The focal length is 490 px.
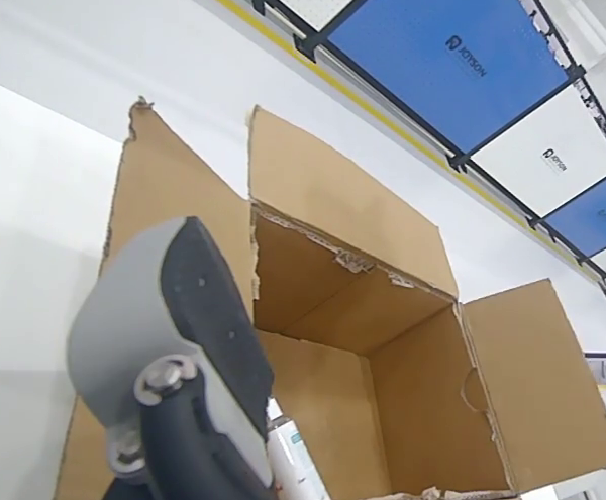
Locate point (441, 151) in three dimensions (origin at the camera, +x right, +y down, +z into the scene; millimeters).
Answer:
(980, -721, 3375)

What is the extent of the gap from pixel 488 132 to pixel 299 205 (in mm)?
3133

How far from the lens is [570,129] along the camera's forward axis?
3227 millimetres

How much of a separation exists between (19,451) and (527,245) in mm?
4032

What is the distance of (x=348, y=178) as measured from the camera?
0.539m

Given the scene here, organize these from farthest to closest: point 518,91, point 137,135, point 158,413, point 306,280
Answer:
point 518,91
point 306,280
point 137,135
point 158,413

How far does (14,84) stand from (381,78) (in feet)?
6.248

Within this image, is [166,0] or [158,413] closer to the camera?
[158,413]

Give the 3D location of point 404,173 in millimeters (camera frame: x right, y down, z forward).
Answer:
(575, -447, 2764)

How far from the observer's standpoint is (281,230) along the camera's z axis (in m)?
0.444

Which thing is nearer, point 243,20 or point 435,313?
point 435,313

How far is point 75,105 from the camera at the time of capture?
56.08 inches

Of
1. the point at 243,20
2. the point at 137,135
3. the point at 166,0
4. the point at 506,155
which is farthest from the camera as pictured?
the point at 506,155

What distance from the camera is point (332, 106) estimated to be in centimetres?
254.3

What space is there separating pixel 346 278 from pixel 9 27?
4.370 feet

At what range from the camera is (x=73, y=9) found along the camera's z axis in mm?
1612

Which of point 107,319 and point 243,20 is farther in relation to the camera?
point 243,20

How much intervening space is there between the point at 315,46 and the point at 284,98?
1.804 feet

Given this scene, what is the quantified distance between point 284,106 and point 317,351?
1.760 meters

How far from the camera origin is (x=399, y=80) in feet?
9.116

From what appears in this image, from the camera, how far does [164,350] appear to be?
89 millimetres

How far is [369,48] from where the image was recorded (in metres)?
2.607

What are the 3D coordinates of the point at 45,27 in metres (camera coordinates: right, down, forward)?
(-0.694, -0.608, 1.499)
